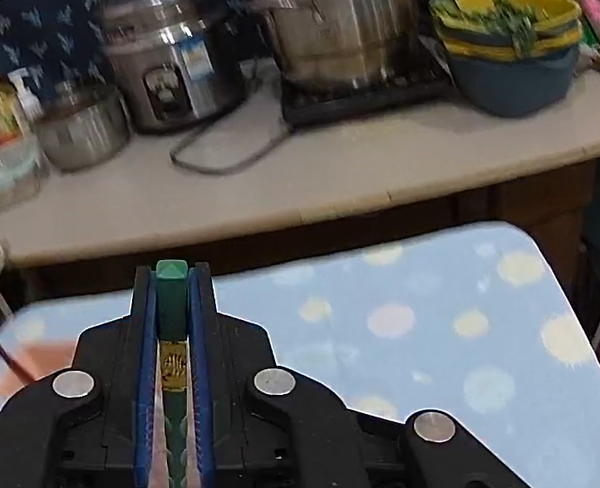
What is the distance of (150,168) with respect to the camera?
84.1cm

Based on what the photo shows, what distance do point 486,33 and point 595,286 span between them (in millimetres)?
631

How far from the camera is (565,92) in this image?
704 mm

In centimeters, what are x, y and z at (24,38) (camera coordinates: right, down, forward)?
(-67.9, -50.8, 107.9)

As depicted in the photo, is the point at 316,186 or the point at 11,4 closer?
the point at 316,186

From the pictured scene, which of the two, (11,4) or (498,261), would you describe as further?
(11,4)

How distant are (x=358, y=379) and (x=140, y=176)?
1.755ft

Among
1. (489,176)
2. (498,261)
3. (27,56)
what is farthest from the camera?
(27,56)

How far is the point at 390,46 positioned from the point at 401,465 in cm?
77.9

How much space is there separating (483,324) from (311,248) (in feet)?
1.029

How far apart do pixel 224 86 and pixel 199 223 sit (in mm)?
356

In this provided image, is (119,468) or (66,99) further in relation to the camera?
(66,99)

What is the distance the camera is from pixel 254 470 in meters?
0.070

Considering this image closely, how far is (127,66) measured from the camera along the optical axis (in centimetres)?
84.4

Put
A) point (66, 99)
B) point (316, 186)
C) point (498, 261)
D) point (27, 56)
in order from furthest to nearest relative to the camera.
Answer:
point (27, 56)
point (66, 99)
point (316, 186)
point (498, 261)

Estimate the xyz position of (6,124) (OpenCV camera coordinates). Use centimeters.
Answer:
(-64.1, -25.3, 97.7)

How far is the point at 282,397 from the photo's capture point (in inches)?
3.10

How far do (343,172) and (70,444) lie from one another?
653mm

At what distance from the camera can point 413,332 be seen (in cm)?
49.1

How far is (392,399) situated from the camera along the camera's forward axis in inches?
17.16

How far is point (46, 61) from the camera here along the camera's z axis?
1.132m

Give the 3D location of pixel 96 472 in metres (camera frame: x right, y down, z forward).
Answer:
(-0.027, 0.035, 0.066)

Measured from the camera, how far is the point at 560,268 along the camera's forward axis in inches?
35.82
